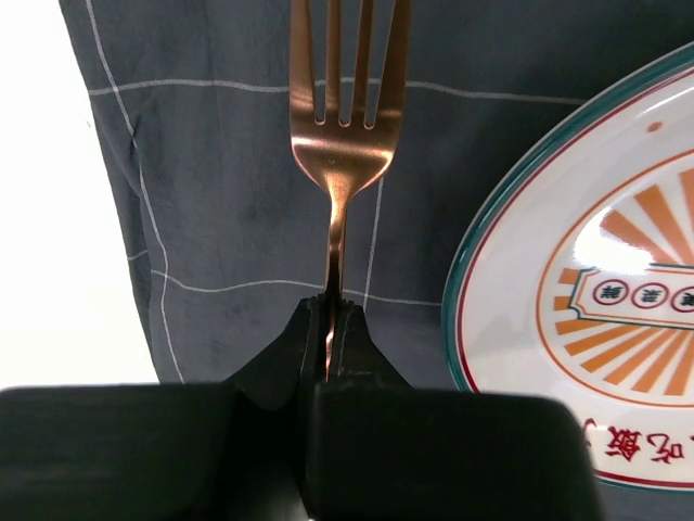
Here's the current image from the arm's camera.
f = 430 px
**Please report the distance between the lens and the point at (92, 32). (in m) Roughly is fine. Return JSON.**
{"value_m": 0.14}

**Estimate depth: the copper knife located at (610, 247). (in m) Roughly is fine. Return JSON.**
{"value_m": null}

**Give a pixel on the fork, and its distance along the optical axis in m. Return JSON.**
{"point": [342, 163], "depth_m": 0.12}

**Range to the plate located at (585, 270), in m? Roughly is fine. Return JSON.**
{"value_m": 0.16}

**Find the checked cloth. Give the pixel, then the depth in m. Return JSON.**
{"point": [217, 195], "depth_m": 0.17}

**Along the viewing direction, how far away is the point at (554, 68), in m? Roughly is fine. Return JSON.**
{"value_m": 0.13}

